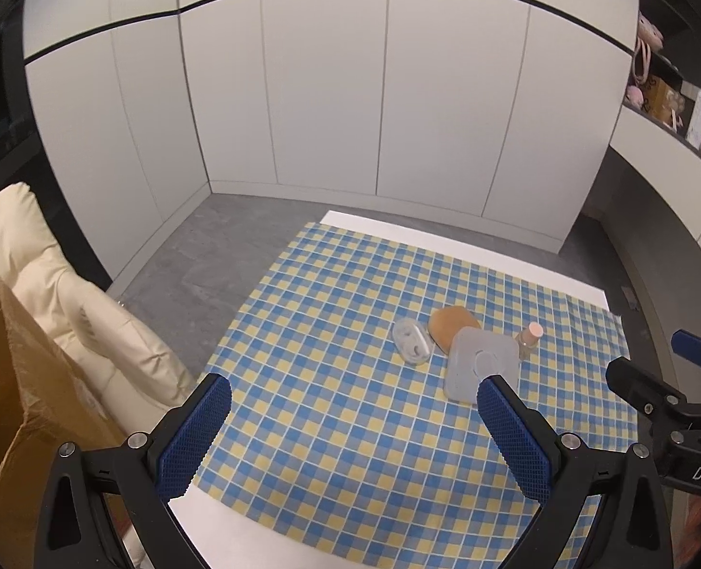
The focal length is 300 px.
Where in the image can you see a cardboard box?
(13, 400)

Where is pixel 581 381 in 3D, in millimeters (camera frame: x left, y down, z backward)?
(-313, 129, -292)

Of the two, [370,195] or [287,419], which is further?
[370,195]

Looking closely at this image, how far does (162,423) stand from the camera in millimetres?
69

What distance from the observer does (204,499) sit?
0.209 m

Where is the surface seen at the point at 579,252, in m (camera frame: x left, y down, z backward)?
(-1.187, -0.175, -1.192)

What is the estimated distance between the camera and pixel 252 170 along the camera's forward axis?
1.299 meters

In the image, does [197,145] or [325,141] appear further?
[197,145]

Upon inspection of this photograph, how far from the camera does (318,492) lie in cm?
22.7

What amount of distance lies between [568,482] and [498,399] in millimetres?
45

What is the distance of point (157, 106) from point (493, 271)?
1358 mm

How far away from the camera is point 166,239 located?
119.7cm

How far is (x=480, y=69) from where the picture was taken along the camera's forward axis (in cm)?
73.8

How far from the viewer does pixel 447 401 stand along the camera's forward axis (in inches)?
11.47

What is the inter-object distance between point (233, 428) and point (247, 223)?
113.2cm

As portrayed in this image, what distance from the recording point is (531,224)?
1.114m

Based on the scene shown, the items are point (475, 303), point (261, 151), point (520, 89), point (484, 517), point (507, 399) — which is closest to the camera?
point (507, 399)

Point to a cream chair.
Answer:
(66, 280)

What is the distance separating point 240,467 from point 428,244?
409 millimetres
